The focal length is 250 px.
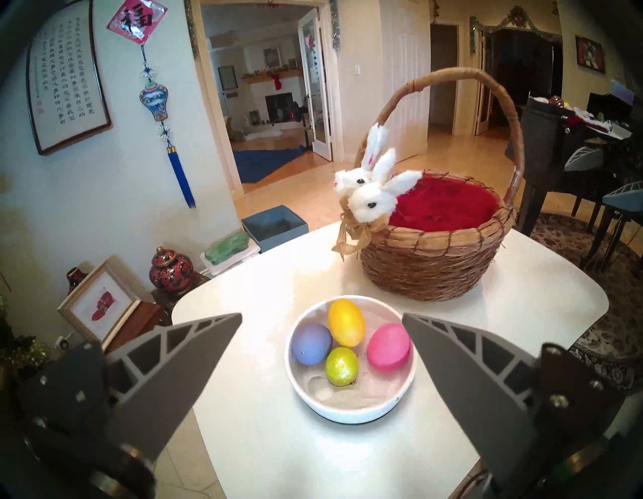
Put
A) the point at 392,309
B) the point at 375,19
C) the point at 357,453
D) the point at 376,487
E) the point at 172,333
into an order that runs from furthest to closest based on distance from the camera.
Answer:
the point at 375,19, the point at 392,309, the point at 357,453, the point at 376,487, the point at 172,333

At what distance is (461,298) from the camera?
0.34m

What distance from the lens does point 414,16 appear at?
2.42 metres

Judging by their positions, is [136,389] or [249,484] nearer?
[136,389]

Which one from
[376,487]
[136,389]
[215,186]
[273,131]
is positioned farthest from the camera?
[273,131]

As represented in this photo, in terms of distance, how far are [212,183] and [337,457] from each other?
1449 mm

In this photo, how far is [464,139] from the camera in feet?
12.78

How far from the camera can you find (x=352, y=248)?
0.32 metres

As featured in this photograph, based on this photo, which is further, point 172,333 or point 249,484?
point 249,484

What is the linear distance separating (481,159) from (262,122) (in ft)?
13.45

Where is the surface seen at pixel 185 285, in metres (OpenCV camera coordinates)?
(-0.666, 0.178, 1.146)

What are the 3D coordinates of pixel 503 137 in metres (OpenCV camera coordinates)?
(3.312, -2.018, 3.936)

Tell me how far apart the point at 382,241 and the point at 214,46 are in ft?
16.23

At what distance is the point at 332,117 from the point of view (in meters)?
3.27

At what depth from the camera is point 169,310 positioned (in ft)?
3.80

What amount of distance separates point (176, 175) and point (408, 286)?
130.9cm

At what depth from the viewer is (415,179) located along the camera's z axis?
254 mm

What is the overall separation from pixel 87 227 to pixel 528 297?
1553mm

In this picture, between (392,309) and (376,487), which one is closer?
(376,487)

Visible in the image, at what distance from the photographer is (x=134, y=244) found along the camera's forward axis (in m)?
1.16

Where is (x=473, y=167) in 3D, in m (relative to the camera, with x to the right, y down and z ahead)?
(1.913, -1.027, 2.880)

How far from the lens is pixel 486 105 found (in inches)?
156.60

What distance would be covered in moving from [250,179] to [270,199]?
83.1 centimetres
